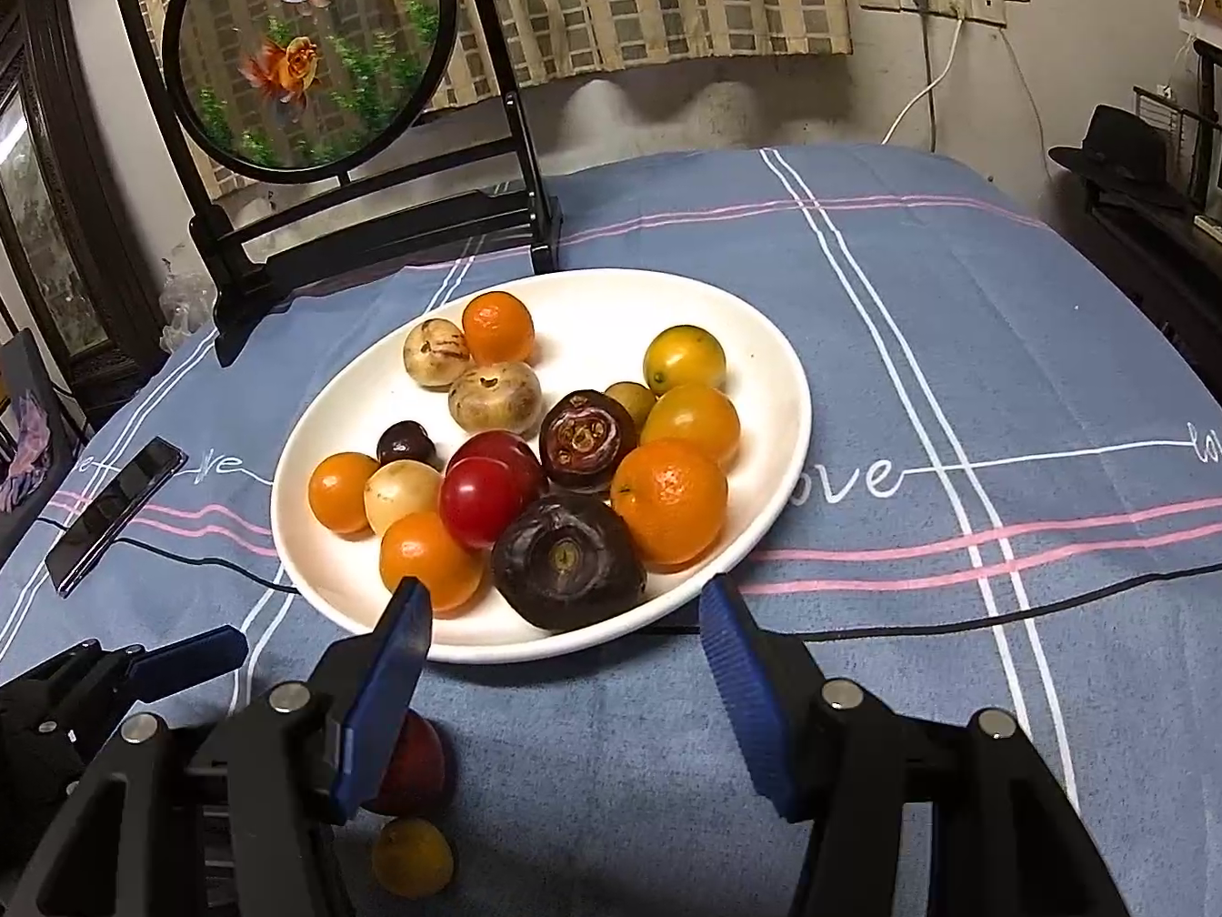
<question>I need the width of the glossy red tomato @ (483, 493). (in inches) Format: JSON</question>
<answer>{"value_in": 1.1}</answer>
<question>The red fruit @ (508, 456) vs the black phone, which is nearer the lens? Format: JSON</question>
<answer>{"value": "red fruit"}</answer>
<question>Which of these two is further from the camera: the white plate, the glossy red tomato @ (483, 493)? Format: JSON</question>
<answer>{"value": "white plate"}</answer>
